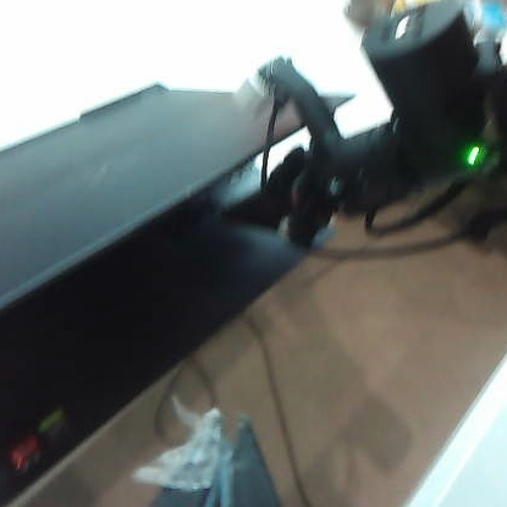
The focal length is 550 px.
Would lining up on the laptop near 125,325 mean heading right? no
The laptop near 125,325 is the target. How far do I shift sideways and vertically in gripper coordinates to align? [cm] Go 11.1 centimeters to the left and 19.8 centimeters down.
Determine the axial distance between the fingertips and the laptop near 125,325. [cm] 26.3 centimeters or so.
